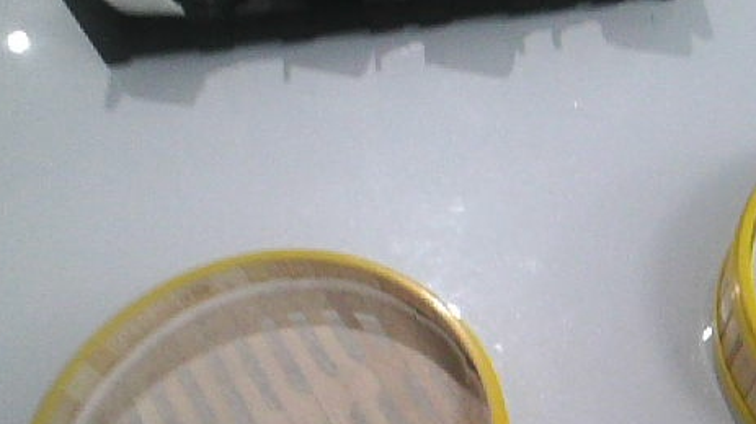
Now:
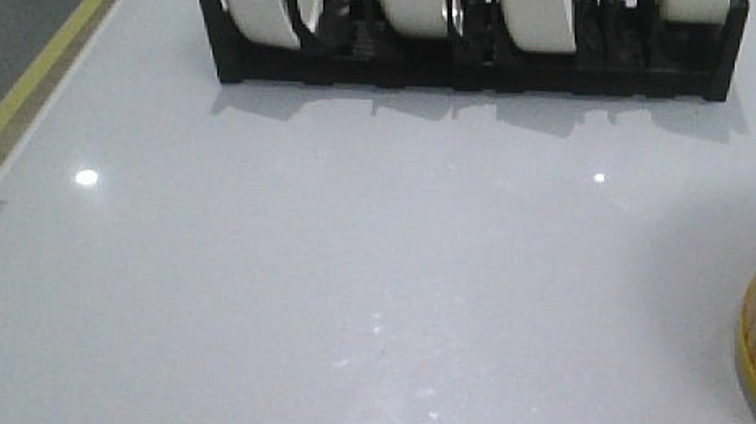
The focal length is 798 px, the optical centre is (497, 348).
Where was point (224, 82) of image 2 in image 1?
[110, 62]
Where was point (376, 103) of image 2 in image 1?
[287, 63]
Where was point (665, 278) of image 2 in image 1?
[631, 260]
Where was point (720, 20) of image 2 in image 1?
out of view
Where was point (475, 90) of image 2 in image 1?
[397, 27]
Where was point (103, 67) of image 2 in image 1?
out of view
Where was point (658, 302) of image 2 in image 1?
[626, 294]
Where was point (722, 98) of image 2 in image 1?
out of view
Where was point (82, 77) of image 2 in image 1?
out of view
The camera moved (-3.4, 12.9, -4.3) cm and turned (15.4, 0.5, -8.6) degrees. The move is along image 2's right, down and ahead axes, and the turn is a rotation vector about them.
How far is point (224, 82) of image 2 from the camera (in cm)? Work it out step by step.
Same point in image 1: (110, 62)
Lens distortion: small
With the camera's turn undone = (110, 62) rotated by (-15.4, -0.5, 8.6) degrees = (156, 236)
Shift in y = 236 - 82 = 154 px
Pixels from centre = 236 - 348 = -112 px
Depth = (focal length * move down - pixels from centre * move ahead) / shift = (798 * 12.9 - (-112) * (-4.3)) / 154 = (10294.2 - 481.6) / 154 = 9812.6 / 154 = 63.7 cm
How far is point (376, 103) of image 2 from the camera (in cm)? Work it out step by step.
Same point in image 1: (287, 63)
Lens distortion: small
With the camera's turn undone = (287, 63) rotated by (-15.4, -0.5, 8.6) degrees = (319, 261)
Shift in y = 261 - 103 = 158 px
Pixels from centre = 261 - 348 = -87 px
Depth = (focal length * move down - pixels from centre * move ahead) / shift = (798 * 12.9 - (-87) * (-4.3)) / 158 = (10294.2 - 374.1) / 158 = 9920.1 / 158 = 62.8 cm
